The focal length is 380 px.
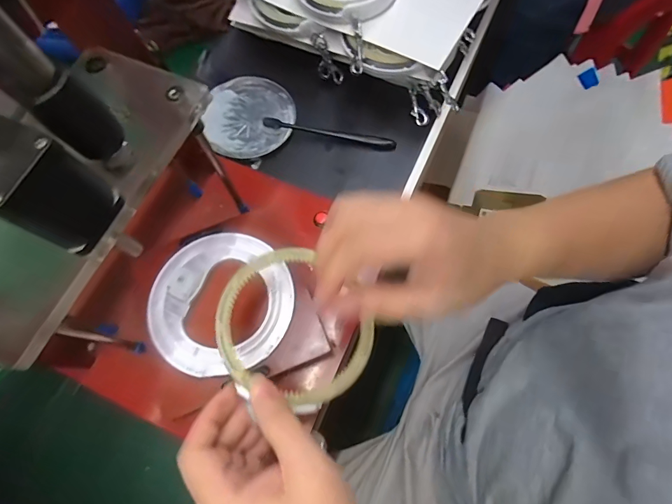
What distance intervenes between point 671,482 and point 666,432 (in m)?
0.026

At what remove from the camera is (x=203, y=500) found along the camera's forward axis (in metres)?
0.225

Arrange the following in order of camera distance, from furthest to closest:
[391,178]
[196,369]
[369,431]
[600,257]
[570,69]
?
[570,69] > [369,431] > [391,178] > [196,369] > [600,257]

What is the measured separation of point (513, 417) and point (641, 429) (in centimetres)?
14.2

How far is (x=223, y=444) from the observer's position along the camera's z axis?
10.52 inches

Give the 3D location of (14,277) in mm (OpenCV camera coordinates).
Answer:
(-202, 16, 238)

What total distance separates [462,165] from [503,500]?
0.822 meters

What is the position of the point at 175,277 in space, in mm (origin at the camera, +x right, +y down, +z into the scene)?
(-150, 24, 355)

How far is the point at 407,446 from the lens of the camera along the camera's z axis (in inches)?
20.60

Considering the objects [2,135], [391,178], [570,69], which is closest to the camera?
[2,135]

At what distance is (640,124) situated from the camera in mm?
798

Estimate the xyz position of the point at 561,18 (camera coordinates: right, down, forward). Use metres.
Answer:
(0.546, -0.566, 0.917)

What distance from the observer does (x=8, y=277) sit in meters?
0.236

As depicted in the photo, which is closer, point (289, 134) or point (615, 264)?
point (615, 264)

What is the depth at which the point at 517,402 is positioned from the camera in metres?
0.376

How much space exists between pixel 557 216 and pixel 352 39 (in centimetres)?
32.6

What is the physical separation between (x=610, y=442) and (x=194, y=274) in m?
0.357

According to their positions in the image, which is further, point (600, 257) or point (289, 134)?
point (289, 134)

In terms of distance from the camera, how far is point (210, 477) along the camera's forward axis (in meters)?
0.230

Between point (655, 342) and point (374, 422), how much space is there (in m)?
0.579

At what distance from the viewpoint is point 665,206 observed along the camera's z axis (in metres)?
0.300

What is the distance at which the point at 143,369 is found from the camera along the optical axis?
357 mm

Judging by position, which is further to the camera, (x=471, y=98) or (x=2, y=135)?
(x=471, y=98)
